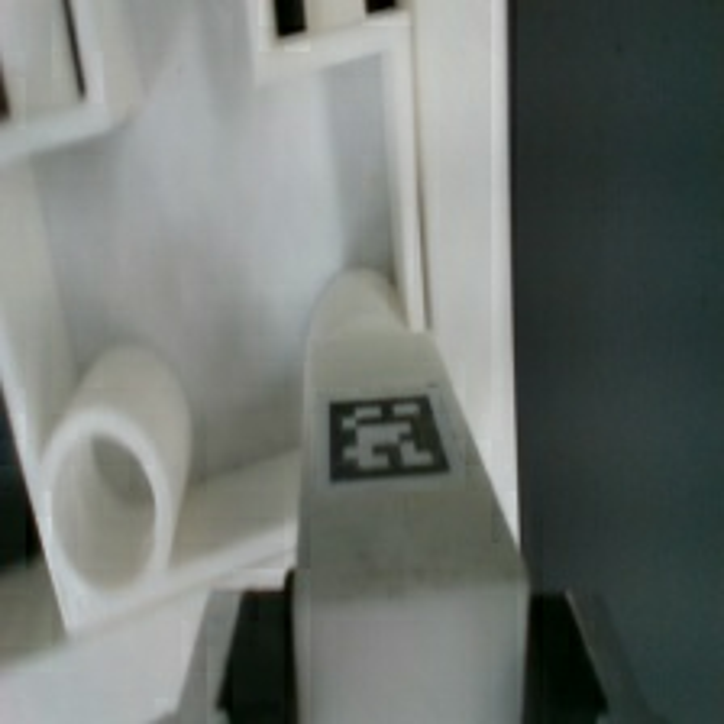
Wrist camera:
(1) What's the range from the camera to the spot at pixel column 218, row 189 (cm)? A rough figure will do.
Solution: 15 centimetres.
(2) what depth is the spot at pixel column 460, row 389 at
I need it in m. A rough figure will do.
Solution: The spot at pixel column 460, row 389 sits about 0.14 metres away.
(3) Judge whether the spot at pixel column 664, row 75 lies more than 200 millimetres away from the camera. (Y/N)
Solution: N
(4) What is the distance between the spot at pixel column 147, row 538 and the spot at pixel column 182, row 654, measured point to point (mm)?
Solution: Roughly 22 millimetres.
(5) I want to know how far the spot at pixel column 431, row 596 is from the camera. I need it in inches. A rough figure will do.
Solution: Looks like 3 inches.
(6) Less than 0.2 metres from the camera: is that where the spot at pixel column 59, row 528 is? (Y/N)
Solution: Y
